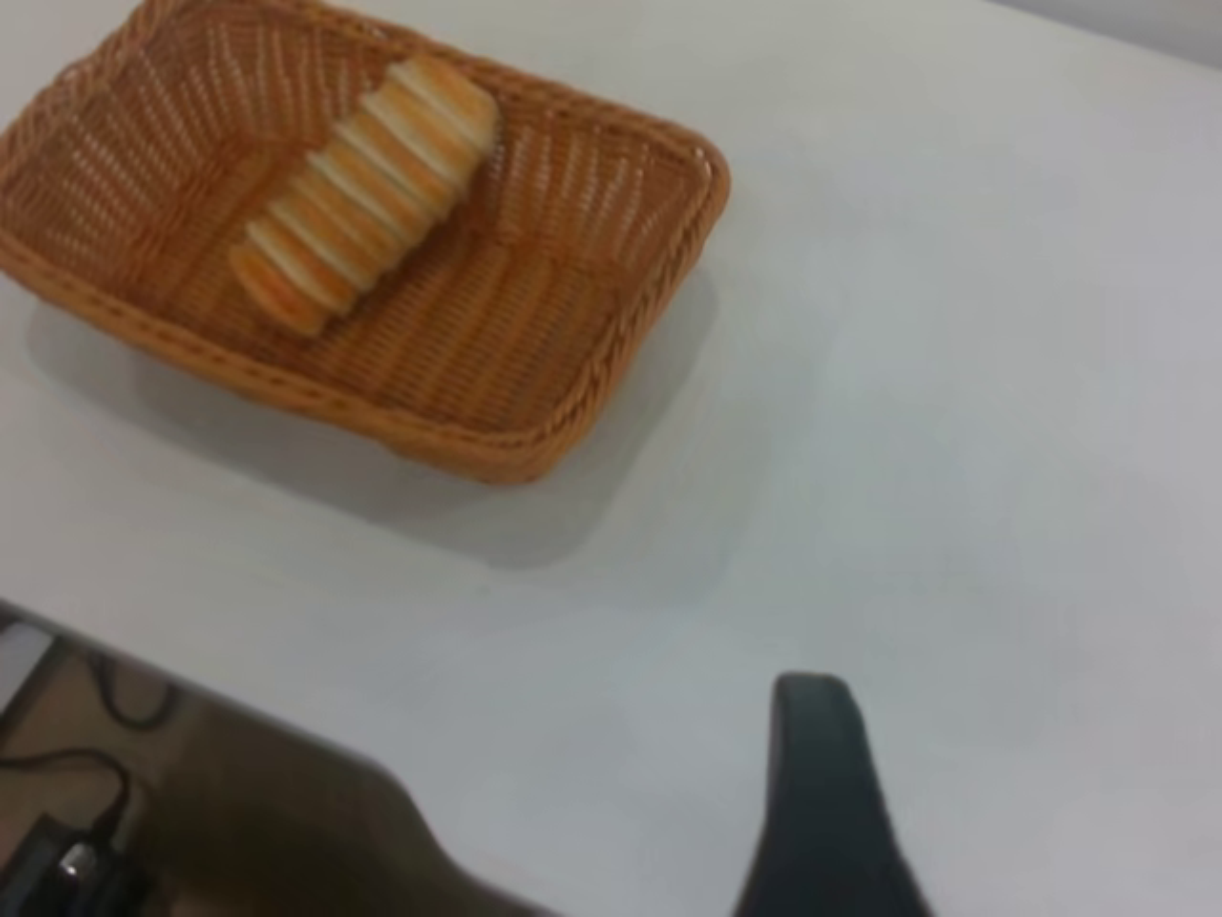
Measure the bread at pixel (x=363, y=193) to the basket at pixel (x=575, y=384), straight line. Use a full sentence.
The straight-line distance between the bread at pixel (x=363, y=193) and the basket at pixel (x=575, y=384) is 15.6 centimeters.
Teleop here, how wide is the bread at pixel (x=363, y=193) so I can set the jaws? Use a full sentence.
The real width of the bread at pixel (x=363, y=193) is roughly 6.0 centimeters.
Which of these two is further from the camera: the basket at pixel (x=575, y=384), the bread at pixel (x=363, y=193)? Use a full sentence.
Between the basket at pixel (x=575, y=384) and the bread at pixel (x=363, y=193), the object deeper in the scene is the bread.
length the bread at pixel (x=363, y=193) please
Use a full sentence.
The length of the bread at pixel (x=363, y=193) is about 14.1 centimeters.
